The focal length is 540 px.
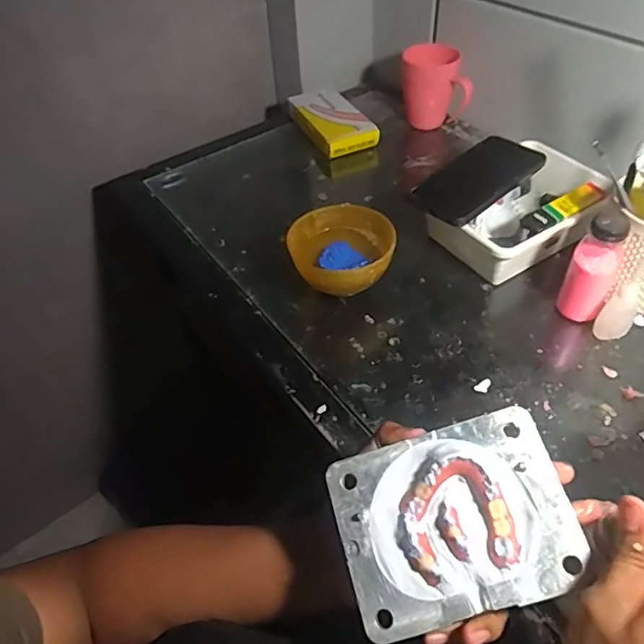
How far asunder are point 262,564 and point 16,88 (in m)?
0.641

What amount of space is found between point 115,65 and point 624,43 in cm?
62.1

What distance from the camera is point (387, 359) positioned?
515 millimetres

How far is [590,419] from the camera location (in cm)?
46.0

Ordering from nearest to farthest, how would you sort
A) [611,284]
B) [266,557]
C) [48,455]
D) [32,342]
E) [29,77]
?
[266,557], [611,284], [29,77], [32,342], [48,455]

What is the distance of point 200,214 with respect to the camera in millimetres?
679

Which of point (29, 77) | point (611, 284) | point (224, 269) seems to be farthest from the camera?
point (29, 77)

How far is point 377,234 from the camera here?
22.91 inches

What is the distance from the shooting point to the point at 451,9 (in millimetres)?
746

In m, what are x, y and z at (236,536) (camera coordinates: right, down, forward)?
(-0.067, 0.167, 0.418)

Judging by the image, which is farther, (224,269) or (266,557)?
(224,269)

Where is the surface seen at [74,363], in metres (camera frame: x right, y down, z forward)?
(-0.387, 0.065, 0.835)

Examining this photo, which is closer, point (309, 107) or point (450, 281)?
point (450, 281)

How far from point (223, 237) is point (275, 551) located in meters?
0.379

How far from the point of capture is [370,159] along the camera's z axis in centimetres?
76.9

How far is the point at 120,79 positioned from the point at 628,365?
70.2 centimetres

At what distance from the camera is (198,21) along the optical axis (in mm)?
774

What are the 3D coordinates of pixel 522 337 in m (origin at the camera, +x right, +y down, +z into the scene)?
(0.198, 0.015, 0.529)

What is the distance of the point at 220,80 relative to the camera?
2.713ft

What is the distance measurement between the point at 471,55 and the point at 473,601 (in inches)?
27.73

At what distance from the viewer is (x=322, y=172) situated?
2.424ft

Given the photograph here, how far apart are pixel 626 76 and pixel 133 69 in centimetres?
61.3

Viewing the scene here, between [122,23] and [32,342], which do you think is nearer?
[122,23]
